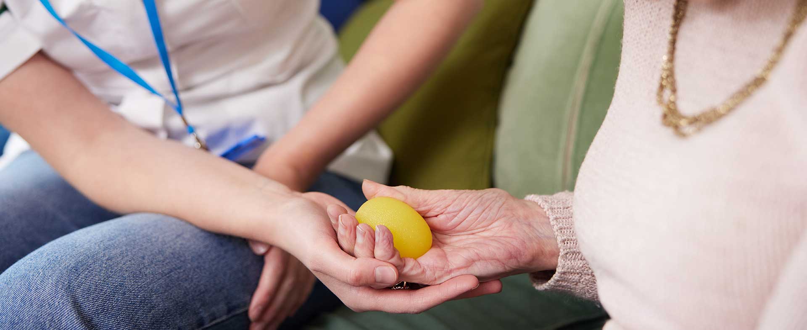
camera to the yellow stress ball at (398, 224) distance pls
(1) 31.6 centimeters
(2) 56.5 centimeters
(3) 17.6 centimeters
(2)
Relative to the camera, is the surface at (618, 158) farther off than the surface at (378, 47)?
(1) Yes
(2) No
(2)
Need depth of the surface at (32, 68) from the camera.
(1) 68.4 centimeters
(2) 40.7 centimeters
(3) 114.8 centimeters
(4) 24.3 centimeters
(1)
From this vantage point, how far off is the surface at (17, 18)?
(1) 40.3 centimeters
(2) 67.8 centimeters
(2)
